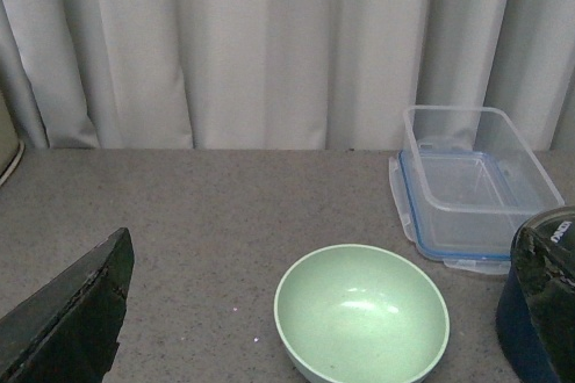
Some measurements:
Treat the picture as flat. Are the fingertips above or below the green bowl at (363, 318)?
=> The fingertips appear above the green bowl at (363, 318) in the picture.
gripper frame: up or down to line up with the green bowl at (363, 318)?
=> Move down.
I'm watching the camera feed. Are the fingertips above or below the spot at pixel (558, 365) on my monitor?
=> The fingertips appear above the spot at pixel (558, 365) in the photo.
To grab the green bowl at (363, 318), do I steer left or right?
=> My answer: right.
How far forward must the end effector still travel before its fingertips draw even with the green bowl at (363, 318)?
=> Roughly 198 mm.
